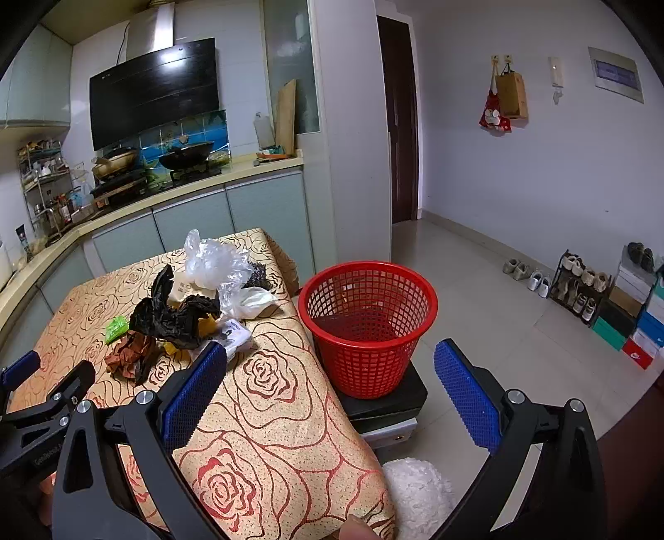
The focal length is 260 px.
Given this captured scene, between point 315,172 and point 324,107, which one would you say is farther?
point 315,172

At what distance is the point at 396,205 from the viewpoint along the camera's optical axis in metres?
2.320

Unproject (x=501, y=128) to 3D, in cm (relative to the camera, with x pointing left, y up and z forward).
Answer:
(-120.6, 100.8, 127.5)

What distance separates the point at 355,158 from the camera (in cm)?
98.5

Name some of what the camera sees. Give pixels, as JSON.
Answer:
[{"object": "red shoe box", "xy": [640, 353]}]

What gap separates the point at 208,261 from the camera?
0.306 metres

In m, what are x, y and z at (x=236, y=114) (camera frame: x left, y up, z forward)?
(0.599, 1.022, 1.337)

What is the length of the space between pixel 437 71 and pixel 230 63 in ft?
5.434

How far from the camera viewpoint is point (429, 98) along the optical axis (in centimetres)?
176.7

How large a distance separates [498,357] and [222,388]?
3.910 feet

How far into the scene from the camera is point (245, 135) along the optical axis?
1.438m

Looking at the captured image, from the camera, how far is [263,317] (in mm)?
346

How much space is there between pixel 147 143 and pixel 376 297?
1.642 m

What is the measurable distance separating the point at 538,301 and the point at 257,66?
2367 mm

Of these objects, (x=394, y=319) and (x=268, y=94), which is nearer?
(x=394, y=319)

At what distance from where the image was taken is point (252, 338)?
0.936ft

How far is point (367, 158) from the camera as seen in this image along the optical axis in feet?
3.304

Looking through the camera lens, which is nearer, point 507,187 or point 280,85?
point 280,85
